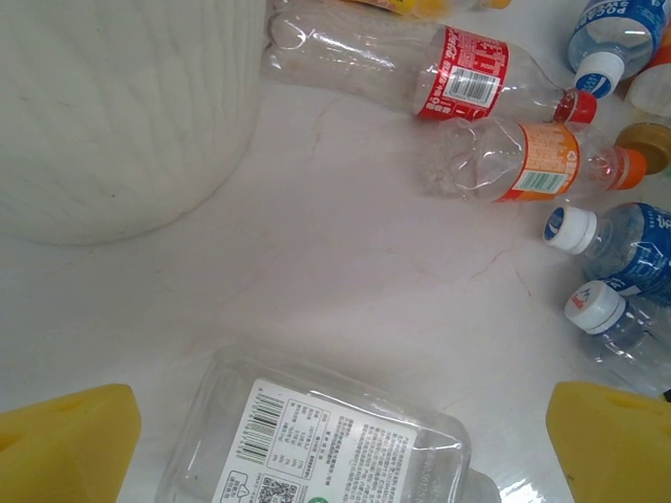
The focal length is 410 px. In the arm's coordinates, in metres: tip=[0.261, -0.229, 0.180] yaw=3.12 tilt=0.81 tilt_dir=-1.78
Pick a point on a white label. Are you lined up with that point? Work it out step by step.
White label: at (325, 436)
Where the gripper would land if lowered straight down: (298, 400)
Error right in the image ~ 0.014 m
Error up in the image ~ -0.017 m
Image right, in the arm's axes = (cos(yaw), sin(yaw)) = (cos(3.12), sin(3.12)) = (-1.000, 0.022)
Image up, in the arm's axes = (-sin(yaw), cos(yaw)) = (-0.022, -1.000)
Move = error right * image right + error up * image up = 0.014 * (-1.000, 0.022) + (-0.017) * (-0.022, -1.000) = (-0.014, 0.017) m
Target = tip + move = (0.261, -0.229) + (-0.014, 0.017) = (0.247, -0.212) m
Length of the move = sqrt((-0.014)**2 + 0.017**2) = 0.022 m
Lined up (within 0.02 m)? 0.022 >= 0.02, so no
